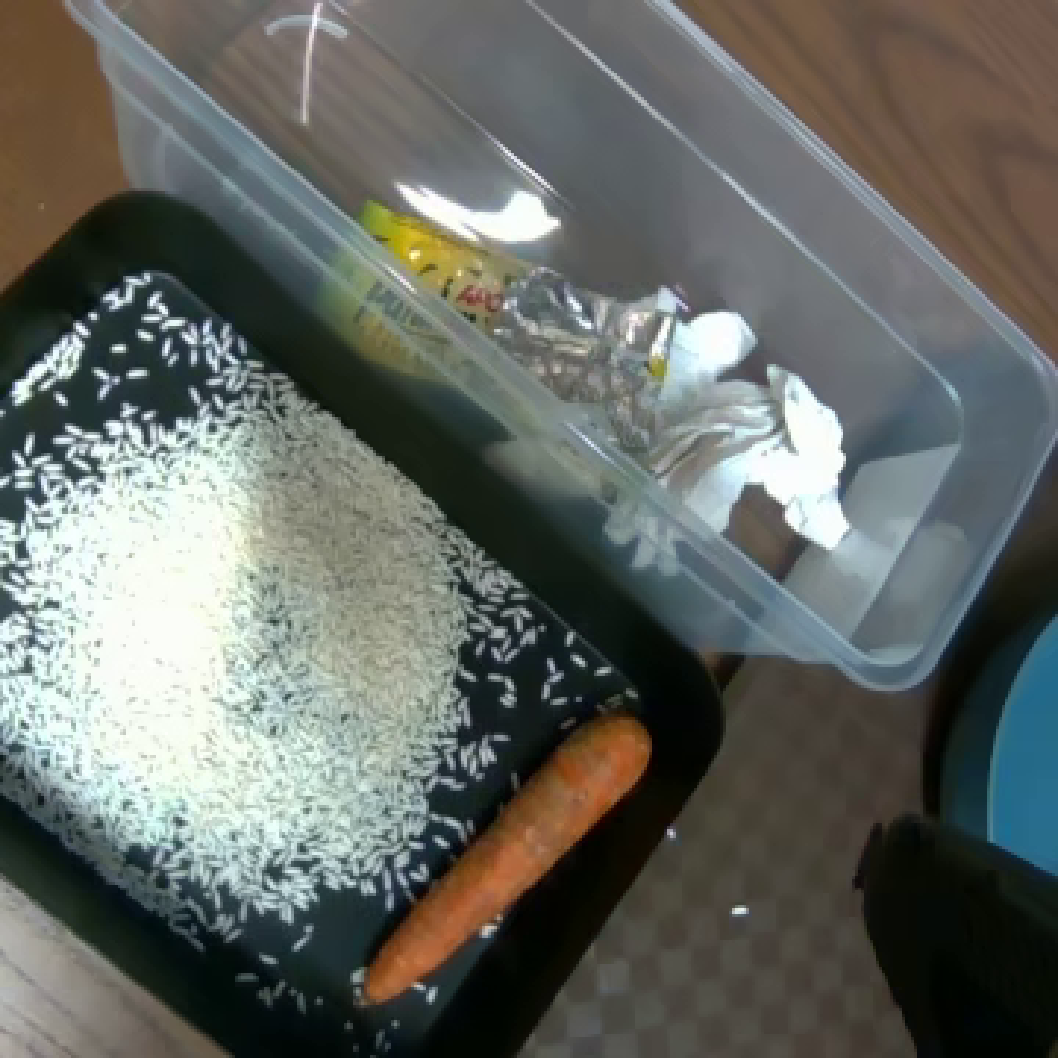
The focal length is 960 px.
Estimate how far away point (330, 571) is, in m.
0.336
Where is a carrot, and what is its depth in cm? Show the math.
Location: (586, 777)
Opposite edges: (365, 997), (640, 723)
Size in pixels = sqrt((640 - 365)^2 + (997 - 723)^2) = 388 px
Real size: about 12.8 cm
Depth = focal length * real size / size in pixels = 960 * 12.8 / 388 = 31.7 cm
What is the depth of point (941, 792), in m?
0.376
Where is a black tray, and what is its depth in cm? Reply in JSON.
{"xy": [142, 233], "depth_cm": 32.0}
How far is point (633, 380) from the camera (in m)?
0.332
